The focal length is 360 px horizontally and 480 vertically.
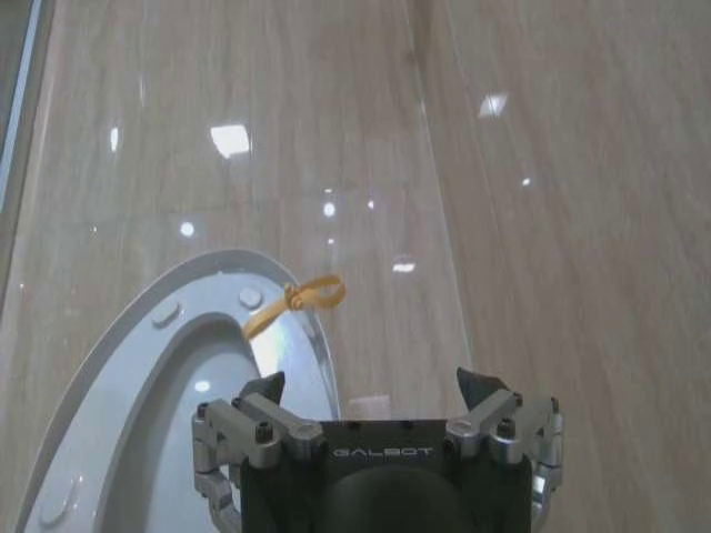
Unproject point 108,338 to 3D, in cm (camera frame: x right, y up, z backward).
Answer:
(-37.7, -7.1, -52.7)

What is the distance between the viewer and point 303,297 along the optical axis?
1.702 feet

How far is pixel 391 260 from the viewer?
2.795 ft

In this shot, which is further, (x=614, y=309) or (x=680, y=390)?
(x=614, y=309)

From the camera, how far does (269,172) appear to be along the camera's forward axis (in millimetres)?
918

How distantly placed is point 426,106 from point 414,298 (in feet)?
1.353

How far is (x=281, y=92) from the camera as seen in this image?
99.0 centimetres

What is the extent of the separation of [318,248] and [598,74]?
61.8cm

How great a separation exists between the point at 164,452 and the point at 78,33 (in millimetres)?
1064

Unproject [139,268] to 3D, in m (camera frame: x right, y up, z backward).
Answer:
(-0.517, 0.011, -0.827)

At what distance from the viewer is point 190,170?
91.2cm

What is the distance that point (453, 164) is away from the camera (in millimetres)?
796

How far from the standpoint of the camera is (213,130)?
94.9cm

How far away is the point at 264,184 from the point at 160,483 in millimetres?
581

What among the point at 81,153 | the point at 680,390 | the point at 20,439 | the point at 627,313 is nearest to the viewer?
the point at 680,390

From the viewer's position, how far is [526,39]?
47.1 cm

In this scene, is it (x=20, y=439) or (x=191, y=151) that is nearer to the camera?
(x=20, y=439)
